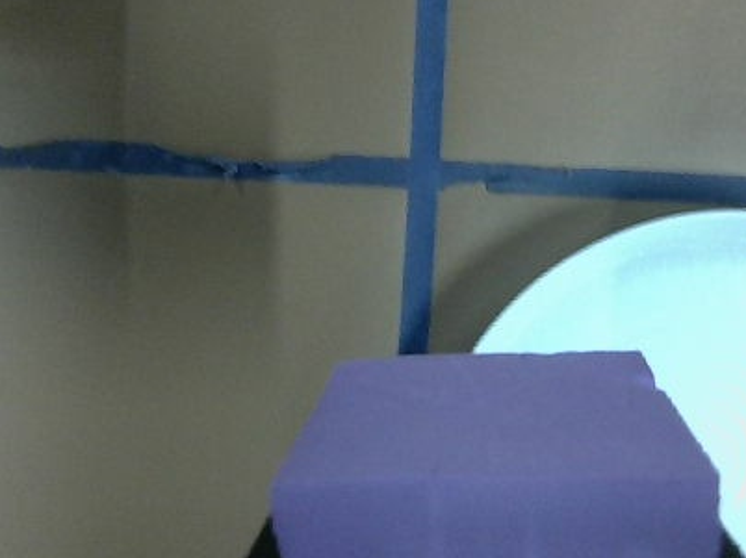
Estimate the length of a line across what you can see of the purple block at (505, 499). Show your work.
Real span: about 6.1 cm
Edge pixels: (273, 499), (717, 499)
Span in pixels = 717 - 273 = 444 px
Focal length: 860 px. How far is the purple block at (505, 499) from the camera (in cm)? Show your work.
Depth = focal length * real span / span in pixels = 860 * 6.1 / 444 = 11.8 cm
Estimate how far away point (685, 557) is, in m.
0.117
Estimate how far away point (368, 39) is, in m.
0.276
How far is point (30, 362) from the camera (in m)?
0.281
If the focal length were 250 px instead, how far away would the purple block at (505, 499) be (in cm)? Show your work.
Depth = focal length * real span / span in pixels = 250 * 6.1 / 444 = 3.4 cm
